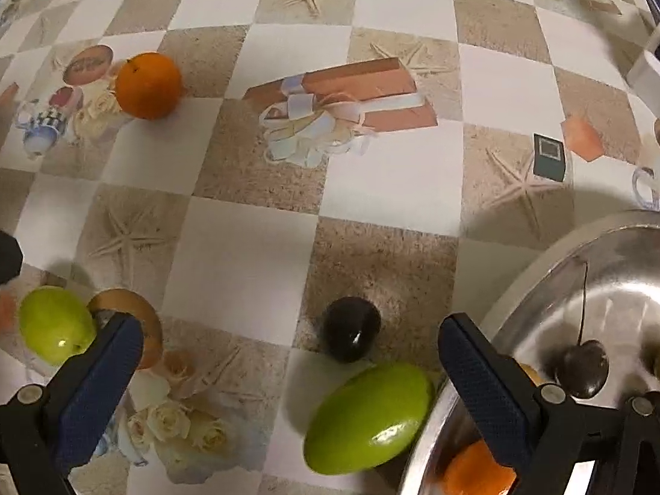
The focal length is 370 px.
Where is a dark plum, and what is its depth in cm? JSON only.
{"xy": [351, 328], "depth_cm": 13.3}
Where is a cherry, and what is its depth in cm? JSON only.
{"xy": [581, 368], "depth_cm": 11.0}
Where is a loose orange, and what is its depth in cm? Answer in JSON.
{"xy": [147, 85], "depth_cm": 18.3}
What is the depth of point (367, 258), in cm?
16.2
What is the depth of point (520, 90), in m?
0.175
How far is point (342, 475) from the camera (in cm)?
13.1
